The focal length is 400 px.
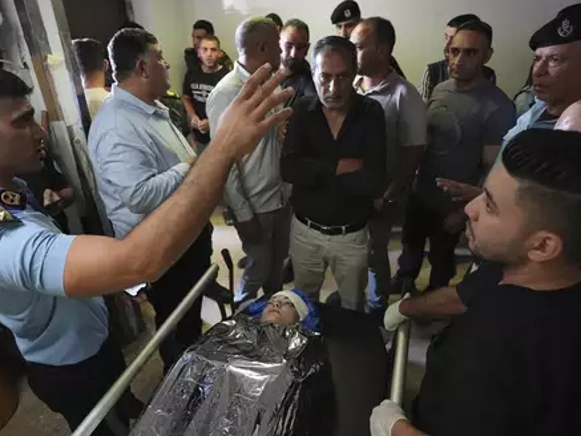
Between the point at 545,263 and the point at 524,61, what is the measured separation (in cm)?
365

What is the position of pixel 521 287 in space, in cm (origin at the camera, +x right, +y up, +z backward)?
(49, -15, -88)

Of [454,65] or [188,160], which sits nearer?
[188,160]

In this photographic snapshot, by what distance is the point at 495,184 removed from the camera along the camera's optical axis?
93cm

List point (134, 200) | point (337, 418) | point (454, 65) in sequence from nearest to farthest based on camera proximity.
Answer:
1. point (337, 418)
2. point (134, 200)
3. point (454, 65)

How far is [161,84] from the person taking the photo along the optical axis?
188 centimetres

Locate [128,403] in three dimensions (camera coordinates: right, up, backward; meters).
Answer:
(-0.67, -0.76, -1.61)

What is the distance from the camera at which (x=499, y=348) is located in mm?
817

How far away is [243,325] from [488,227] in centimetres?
93

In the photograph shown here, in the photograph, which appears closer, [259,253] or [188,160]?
[188,160]

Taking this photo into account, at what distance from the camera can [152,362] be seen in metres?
2.45

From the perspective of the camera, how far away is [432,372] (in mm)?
1054

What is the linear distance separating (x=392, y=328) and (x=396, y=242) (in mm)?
2239

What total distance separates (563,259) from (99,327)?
138 cm

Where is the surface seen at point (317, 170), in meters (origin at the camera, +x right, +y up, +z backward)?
(0.12, 0.23, -1.93)

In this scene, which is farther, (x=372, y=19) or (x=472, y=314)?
(x=372, y=19)

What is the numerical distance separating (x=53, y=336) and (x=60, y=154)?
5.43 feet

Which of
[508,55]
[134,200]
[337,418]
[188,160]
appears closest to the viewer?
[337,418]

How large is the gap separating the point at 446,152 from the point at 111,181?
1858mm

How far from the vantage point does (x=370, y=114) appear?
1.97 meters

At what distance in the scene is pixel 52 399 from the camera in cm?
141

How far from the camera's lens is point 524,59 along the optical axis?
3784 mm

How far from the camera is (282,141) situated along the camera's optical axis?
2209mm
